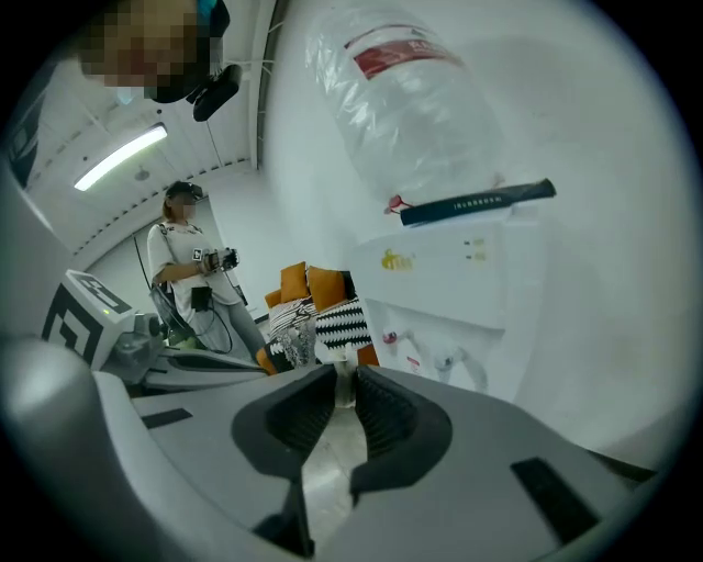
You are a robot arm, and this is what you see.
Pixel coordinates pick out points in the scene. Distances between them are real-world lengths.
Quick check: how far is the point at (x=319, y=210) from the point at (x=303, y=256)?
Around 37.0 inches.
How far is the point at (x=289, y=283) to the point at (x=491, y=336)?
Somewhere around 77.4 inches.
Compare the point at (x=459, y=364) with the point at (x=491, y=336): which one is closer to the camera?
The point at (x=491, y=336).
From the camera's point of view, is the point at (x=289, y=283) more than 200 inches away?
No.
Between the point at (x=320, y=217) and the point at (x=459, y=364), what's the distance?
Around 46.1 inches, point to point.
